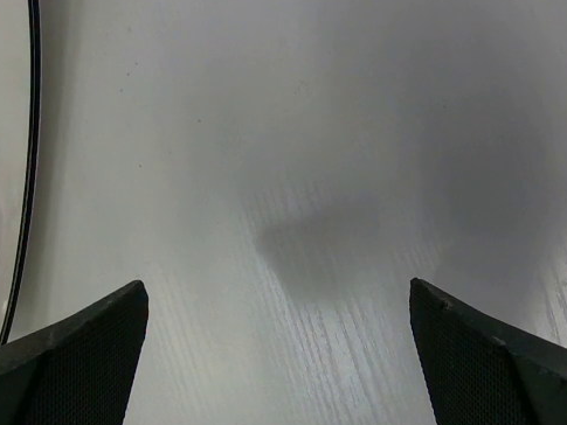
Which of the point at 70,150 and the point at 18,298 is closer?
the point at 70,150

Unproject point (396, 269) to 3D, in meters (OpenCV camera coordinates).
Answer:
(0.041, 0.021, 0.167)

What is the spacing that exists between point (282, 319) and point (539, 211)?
0.335ft

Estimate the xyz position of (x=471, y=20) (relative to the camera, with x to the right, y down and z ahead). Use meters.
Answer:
(0.061, -0.062, 0.149)

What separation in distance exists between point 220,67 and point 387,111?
69 mm

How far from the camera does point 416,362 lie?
167 millimetres

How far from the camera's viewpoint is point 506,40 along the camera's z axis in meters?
0.15

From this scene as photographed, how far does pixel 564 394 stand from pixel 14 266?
236 mm

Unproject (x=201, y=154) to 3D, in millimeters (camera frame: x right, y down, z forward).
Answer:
(-34, -24, 192)

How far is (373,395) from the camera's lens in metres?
0.17

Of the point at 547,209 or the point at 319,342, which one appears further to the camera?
the point at 319,342

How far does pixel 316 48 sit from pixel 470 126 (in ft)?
0.20

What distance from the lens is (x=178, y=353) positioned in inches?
8.20

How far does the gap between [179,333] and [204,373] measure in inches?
0.83

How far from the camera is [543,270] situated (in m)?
0.15

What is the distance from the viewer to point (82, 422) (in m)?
0.10

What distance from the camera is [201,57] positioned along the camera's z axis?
7.35 inches

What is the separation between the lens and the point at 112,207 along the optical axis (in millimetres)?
213

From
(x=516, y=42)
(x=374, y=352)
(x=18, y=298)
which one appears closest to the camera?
(x=516, y=42)

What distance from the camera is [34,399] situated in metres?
0.08

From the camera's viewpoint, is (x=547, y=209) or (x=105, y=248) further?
(x=105, y=248)

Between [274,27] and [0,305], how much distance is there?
0.642 ft

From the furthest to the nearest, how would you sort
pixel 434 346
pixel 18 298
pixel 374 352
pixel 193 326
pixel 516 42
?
pixel 18 298, pixel 193 326, pixel 374 352, pixel 516 42, pixel 434 346
